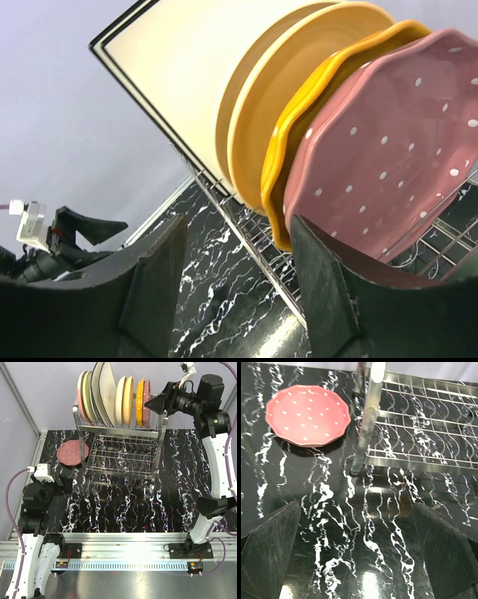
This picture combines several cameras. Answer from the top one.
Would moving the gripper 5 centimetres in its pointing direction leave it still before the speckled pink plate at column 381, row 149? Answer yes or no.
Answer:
Yes
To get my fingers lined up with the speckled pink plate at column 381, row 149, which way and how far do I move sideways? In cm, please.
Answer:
right by 9.9
